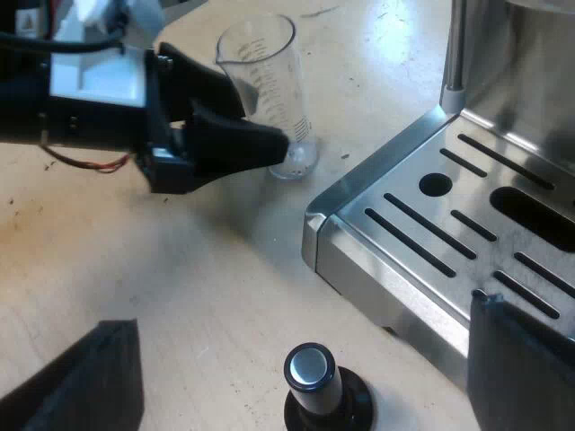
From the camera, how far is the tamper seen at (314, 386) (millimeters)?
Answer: 252
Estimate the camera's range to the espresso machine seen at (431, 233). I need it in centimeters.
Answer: 30.3
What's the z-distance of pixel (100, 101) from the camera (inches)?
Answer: 12.0
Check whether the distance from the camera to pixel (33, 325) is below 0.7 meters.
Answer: yes
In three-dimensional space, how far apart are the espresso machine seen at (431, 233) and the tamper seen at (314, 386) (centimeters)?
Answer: 10.9
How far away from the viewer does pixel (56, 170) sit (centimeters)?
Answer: 49.3
